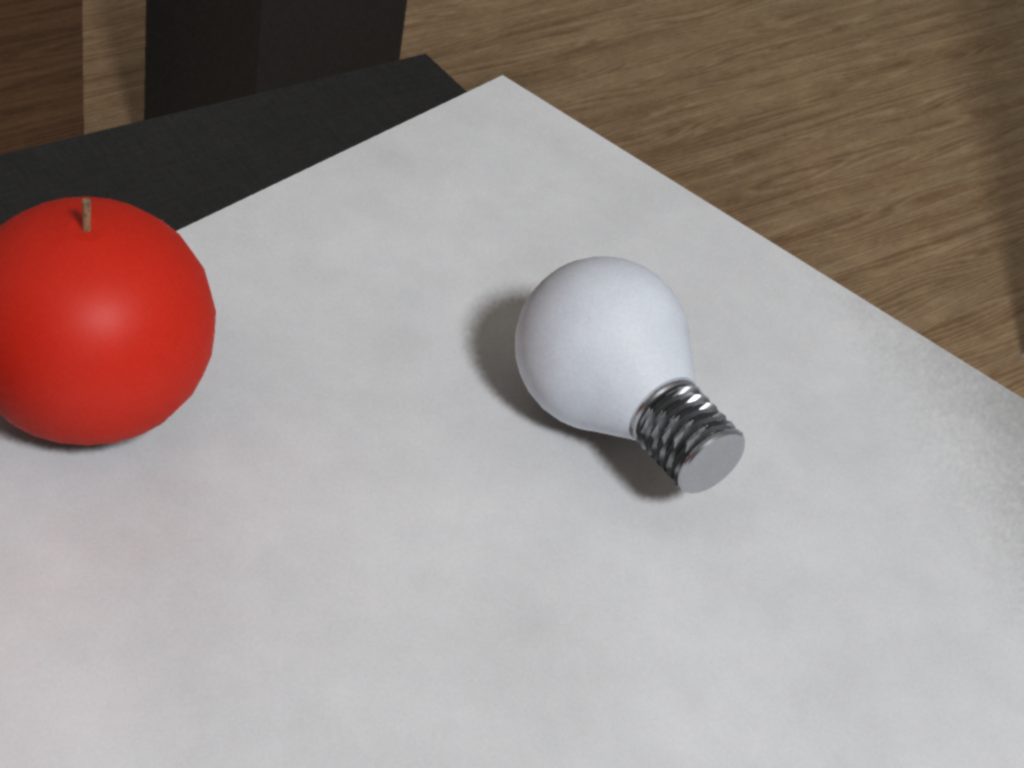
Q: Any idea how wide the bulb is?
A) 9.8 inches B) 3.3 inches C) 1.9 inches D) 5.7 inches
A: C
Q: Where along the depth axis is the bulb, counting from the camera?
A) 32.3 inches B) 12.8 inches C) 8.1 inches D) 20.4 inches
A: D
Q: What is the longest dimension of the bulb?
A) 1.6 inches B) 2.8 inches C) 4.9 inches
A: B
